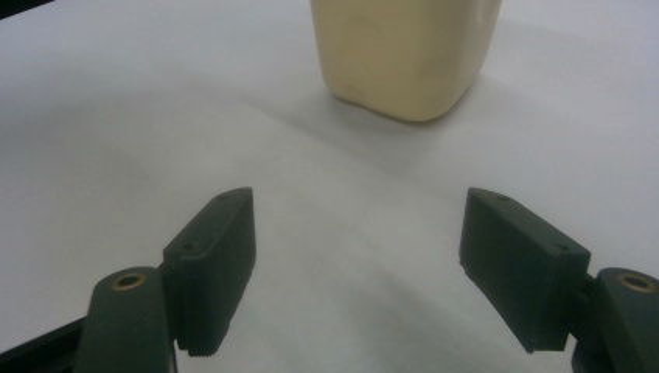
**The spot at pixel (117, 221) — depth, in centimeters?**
17.3 centimeters

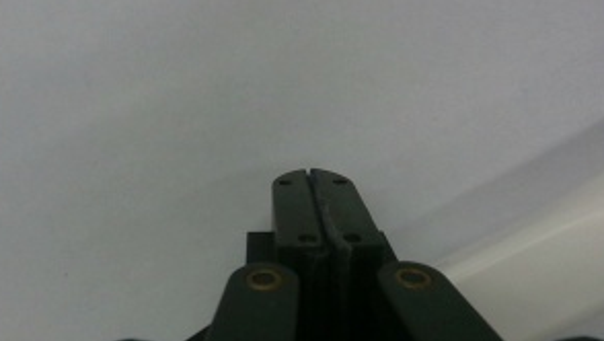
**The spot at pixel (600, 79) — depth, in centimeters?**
11.5 centimeters

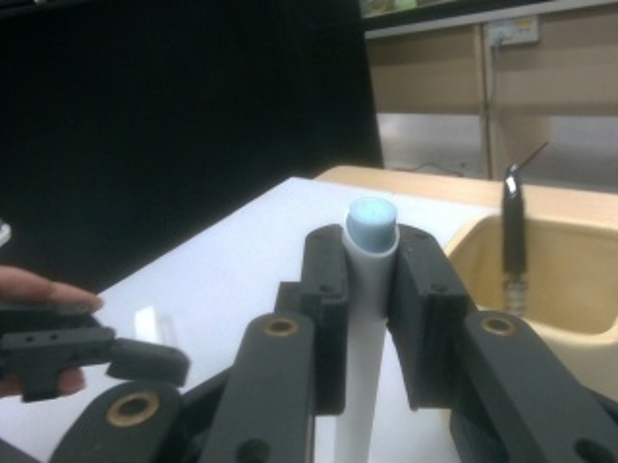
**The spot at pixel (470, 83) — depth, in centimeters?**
161.5 centimeters

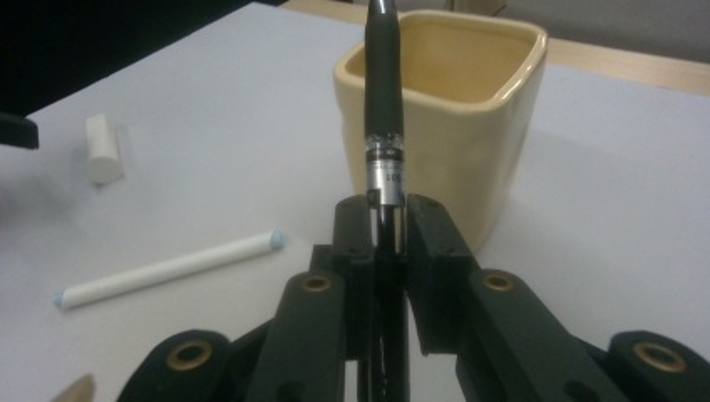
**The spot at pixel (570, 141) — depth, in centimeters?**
28.0 centimeters

